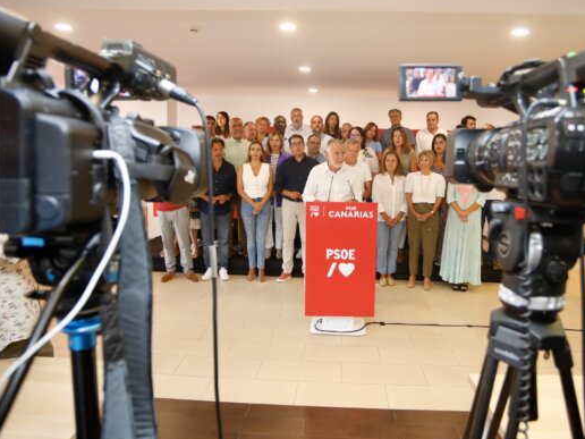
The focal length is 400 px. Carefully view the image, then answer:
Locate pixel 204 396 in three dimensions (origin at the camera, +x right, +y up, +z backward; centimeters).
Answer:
(-51, -105, -253)

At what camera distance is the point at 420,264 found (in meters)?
5.17

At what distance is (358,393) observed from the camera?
8.18 feet

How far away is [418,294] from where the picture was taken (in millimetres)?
4302

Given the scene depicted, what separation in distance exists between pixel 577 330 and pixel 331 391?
2.33 metres

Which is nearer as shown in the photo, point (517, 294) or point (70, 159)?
point (70, 159)

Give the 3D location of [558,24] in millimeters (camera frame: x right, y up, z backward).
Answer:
(2617, 1918, -3644)

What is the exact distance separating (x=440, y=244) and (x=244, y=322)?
274cm

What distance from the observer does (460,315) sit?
3704 mm

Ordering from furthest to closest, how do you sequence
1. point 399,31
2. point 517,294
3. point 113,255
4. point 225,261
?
point 225,261, point 399,31, point 517,294, point 113,255

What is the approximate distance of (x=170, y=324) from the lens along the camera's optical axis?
3.62 meters

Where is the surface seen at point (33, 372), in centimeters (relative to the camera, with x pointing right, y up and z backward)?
(-97, -57, -164)

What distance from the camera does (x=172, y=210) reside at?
15.3 feet

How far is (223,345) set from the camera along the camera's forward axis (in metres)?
3.17

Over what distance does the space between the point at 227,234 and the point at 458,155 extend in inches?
160

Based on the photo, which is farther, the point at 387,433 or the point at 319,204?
the point at 319,204

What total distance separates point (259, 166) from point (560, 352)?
4091 mm

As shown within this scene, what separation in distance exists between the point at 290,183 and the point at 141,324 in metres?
3.98

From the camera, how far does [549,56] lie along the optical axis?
5018mm

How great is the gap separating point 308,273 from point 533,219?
2.55 meters

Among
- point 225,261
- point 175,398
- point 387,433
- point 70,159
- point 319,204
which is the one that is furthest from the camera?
point 225,261

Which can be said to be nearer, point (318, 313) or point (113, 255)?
point (113, 255)

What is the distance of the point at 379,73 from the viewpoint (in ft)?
20.2
